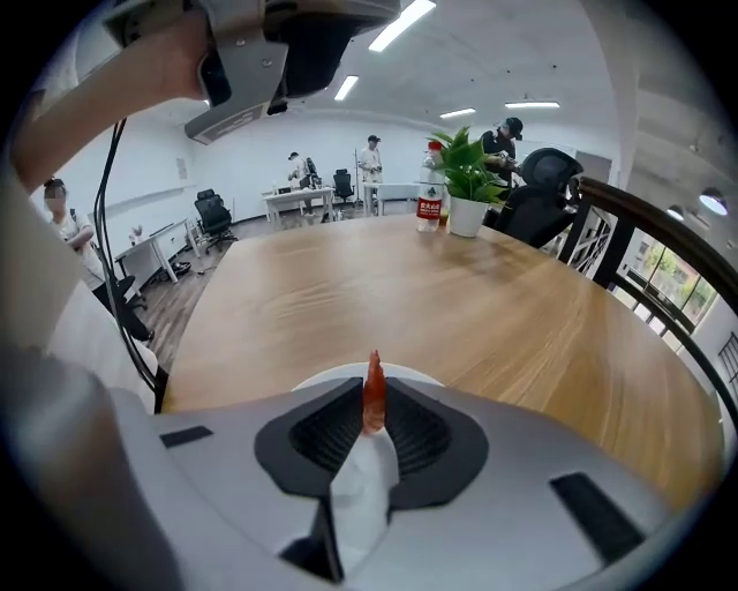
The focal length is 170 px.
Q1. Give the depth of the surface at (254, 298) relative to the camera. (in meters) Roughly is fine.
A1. 0.24

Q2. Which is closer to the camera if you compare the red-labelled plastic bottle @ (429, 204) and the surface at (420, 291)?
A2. surface at (420, 291)

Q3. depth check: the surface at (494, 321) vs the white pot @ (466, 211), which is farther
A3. white pot @ (466, 211)

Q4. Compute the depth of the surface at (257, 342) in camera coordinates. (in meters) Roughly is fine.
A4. 0.18

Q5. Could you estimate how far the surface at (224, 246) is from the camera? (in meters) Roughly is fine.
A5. 2.59

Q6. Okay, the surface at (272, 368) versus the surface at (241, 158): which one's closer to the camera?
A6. surface at (272, 368)

